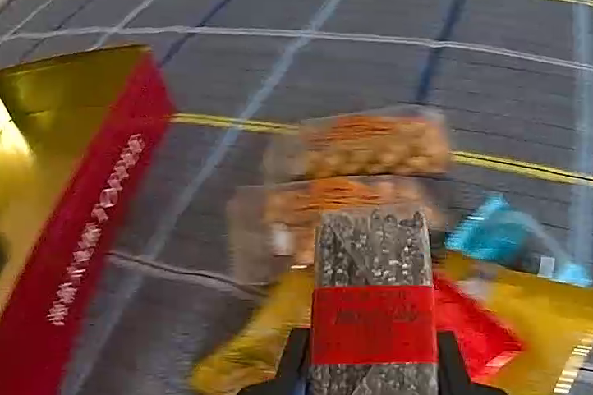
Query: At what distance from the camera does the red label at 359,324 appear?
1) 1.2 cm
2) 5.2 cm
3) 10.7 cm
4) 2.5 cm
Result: 3) 10.7 cm
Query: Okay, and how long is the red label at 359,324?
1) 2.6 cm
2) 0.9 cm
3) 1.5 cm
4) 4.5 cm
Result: 1) 2.6 cm
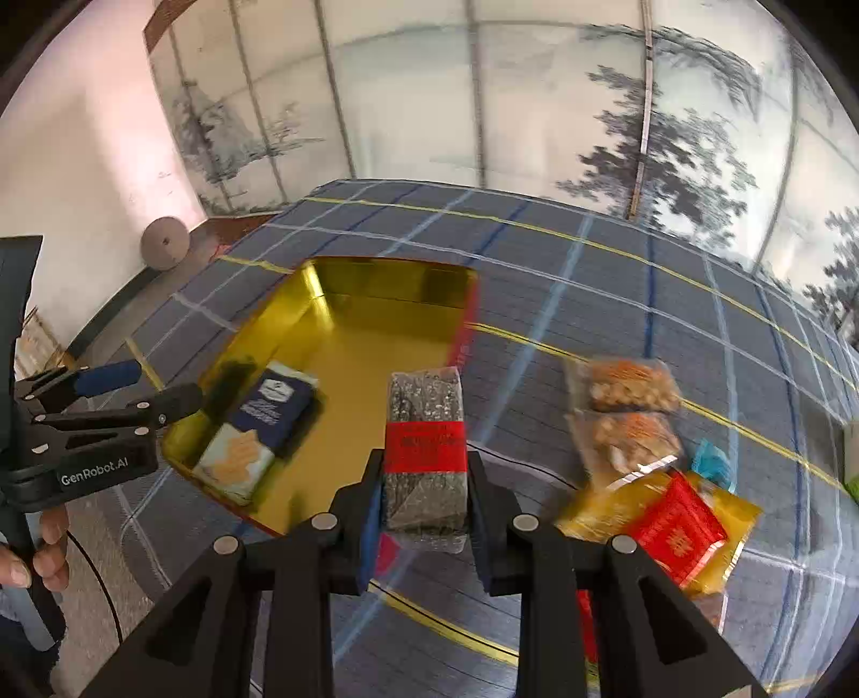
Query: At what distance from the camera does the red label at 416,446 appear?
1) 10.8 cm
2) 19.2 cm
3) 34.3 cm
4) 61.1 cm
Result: 1) 10.8 cm
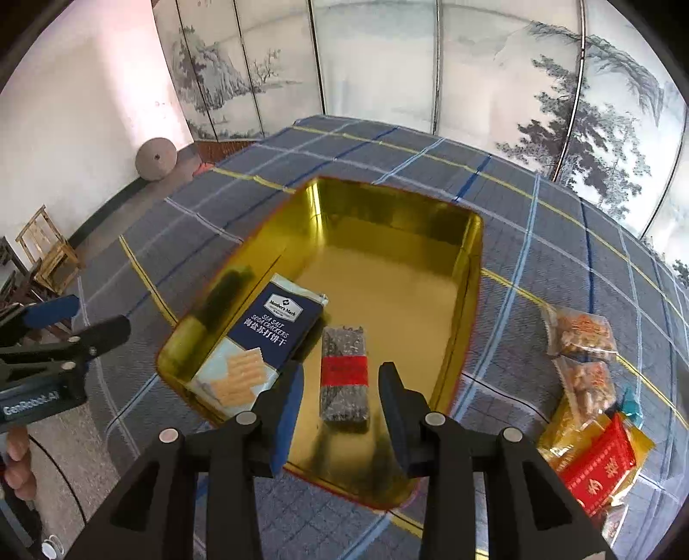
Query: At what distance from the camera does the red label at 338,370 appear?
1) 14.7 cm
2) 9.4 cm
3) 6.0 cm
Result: 1) 14.7 cm
